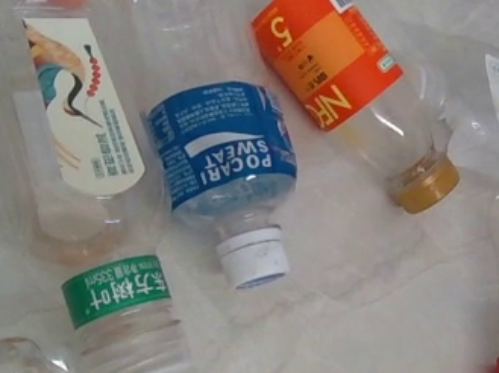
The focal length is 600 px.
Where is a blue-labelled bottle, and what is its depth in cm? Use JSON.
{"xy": [214, 122], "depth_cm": 26.1}
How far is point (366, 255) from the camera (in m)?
0.358
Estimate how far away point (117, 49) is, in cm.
29.8
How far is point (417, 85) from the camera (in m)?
0.366
